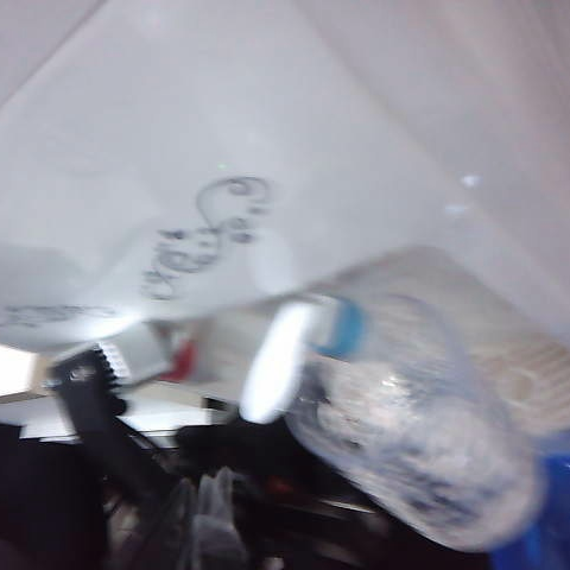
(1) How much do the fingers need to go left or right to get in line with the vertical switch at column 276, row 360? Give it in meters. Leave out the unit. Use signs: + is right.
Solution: +0.019
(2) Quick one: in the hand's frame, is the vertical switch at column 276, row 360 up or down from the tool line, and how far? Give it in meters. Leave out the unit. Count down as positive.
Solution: +0.048
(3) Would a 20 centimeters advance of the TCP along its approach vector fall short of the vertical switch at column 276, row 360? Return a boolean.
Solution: False
